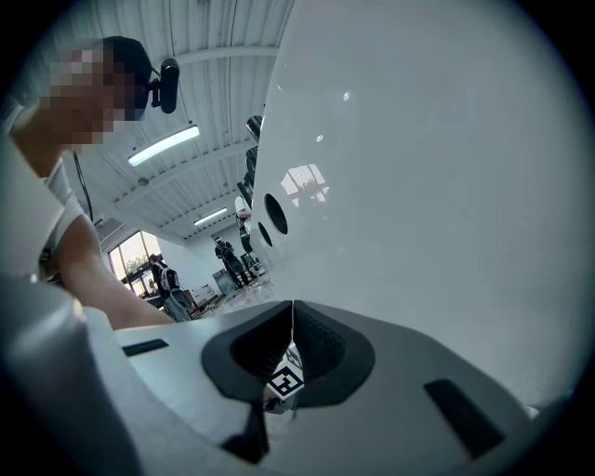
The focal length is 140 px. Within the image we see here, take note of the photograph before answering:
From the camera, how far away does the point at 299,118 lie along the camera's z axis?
0.128 meters

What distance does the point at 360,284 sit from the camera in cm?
18.6

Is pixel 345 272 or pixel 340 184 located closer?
pixel 340 184

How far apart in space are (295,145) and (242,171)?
14.150ft

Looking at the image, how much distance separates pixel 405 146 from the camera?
0.230 ft

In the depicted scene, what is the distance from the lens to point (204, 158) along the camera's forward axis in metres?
2.376

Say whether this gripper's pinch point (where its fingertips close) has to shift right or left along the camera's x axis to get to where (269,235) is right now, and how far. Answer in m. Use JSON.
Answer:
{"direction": "left", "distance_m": 0.090}

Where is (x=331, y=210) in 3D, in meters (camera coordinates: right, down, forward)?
(0.041, -0.030, 0.166)

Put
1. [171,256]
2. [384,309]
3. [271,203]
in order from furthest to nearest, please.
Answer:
1. [171,256]
2. [271,203]
3. [384,309]

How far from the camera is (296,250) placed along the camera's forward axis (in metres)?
0.328

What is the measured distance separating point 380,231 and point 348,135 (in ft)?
0.297

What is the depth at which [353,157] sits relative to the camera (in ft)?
0.352

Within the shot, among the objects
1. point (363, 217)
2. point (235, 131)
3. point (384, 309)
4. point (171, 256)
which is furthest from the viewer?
point (171, 256)

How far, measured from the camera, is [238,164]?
336.4 centimetres

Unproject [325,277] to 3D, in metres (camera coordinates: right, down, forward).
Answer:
(0.055, 0.083, 0.266)

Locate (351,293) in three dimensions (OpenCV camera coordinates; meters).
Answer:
(0.089, 0.096, 0.214)

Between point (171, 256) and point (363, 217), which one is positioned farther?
point (171, 256)

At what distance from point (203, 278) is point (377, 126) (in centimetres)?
583.7

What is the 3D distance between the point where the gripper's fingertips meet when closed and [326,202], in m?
0.118

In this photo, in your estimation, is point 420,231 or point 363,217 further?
point 363,217

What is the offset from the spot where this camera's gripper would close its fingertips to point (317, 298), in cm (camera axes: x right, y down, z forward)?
(6.2, 12.6, 26.4)

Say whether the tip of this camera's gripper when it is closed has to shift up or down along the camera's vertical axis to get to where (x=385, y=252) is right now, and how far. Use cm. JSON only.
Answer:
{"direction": "up", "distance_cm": 3.6}

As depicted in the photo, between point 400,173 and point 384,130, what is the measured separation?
1.28 inches

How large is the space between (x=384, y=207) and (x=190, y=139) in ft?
10.496

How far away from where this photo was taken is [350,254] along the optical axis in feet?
0.574

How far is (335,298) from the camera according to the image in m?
0.278

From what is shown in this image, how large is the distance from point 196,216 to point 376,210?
17.432 ft
